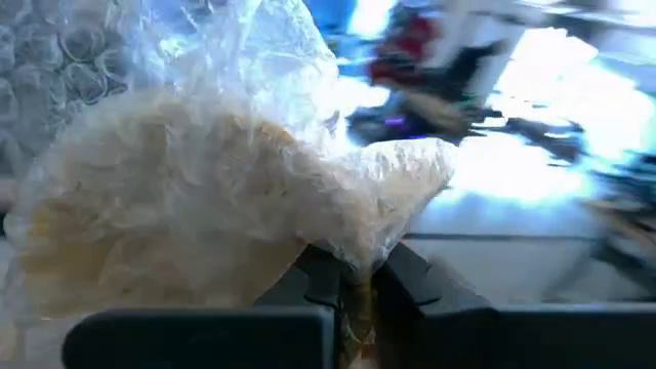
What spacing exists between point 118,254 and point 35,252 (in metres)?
0.027

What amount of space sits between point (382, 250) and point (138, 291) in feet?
0.254

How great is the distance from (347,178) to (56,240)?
0.313 feet

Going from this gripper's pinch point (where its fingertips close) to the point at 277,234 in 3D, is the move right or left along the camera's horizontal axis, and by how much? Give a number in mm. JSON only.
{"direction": "left", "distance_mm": 25}

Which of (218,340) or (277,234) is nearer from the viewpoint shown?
(218,340)

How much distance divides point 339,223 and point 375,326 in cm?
2.6

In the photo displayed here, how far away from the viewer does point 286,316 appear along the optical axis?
35 mm

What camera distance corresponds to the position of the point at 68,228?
10.5 cm

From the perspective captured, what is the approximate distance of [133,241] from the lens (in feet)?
0.337

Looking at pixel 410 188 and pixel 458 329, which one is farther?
pixel 410 188

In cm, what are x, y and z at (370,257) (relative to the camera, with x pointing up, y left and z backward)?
(-1.7, -1.0, -7.9)

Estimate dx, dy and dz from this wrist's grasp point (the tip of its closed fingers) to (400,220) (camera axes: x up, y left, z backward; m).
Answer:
(0.009, -0.008, 0.022)

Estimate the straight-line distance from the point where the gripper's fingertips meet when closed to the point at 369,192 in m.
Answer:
0.028

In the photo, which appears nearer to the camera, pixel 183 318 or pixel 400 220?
pixel 183 318

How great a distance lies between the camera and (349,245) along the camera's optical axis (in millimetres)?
85

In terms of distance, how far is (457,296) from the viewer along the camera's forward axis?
0.199 feet

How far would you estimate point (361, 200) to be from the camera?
0.085m

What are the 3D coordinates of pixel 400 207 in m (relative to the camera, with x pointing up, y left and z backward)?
(-0.006, -0.019, -0.088)

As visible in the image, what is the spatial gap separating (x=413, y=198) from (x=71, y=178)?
0.105m

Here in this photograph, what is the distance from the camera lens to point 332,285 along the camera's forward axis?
2.57 inches

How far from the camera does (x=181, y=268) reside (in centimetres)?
10.0

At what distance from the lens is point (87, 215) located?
4.10 inches

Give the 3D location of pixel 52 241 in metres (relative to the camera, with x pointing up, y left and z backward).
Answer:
(-0.018, 0.088, -0.105)

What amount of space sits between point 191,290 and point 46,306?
5.0cm
